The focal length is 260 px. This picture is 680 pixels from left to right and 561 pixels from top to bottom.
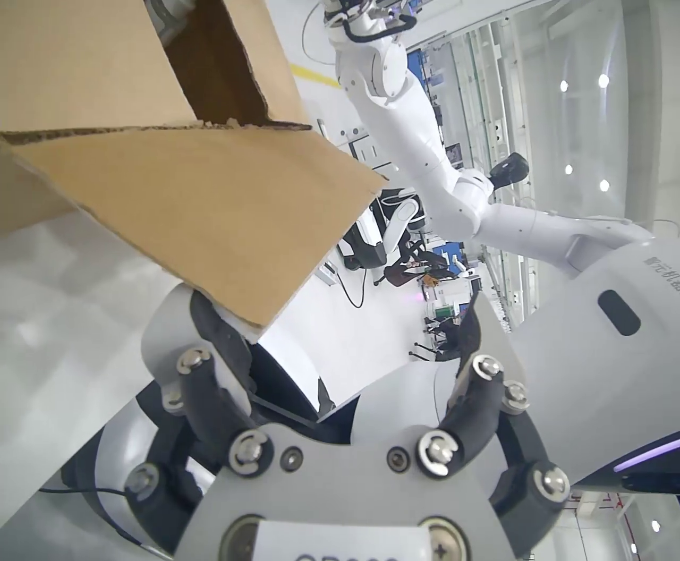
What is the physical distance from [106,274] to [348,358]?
1.85 m

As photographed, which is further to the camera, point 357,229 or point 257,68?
point 357,229

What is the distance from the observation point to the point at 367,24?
1.026 feet

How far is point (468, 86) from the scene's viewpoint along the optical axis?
5.74m

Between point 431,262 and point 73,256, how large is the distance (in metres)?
2.87

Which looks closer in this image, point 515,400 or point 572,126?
point 515,400

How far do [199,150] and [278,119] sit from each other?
0.452 ft

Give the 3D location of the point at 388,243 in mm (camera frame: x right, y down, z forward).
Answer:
(363, -323, 2151)

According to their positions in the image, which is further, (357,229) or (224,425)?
(357,229)

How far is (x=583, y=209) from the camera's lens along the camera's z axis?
486.5 centimetres

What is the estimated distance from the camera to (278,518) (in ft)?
0.17

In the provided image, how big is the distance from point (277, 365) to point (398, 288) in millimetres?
3106

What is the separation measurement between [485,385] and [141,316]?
1.033 feet

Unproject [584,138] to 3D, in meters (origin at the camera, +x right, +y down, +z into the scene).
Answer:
(4.754, -2.844, 4.658)

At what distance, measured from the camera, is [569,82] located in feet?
15.18

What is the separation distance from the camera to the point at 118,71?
0.12 metres

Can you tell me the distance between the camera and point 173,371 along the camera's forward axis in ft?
0.25

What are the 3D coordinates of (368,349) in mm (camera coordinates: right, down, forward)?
(212, 632, 2357)

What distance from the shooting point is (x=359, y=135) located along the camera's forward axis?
1.55 metres

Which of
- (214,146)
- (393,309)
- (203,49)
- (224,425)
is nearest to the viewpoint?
(224,425)

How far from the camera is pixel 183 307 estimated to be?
8.6 centimetres

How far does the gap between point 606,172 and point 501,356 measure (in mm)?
6711

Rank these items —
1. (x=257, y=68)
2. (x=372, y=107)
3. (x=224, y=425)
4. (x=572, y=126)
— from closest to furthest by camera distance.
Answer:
(x=224, y=425) < (x=257, y=68) < (x=372, y=107) < (x=572, y=126)
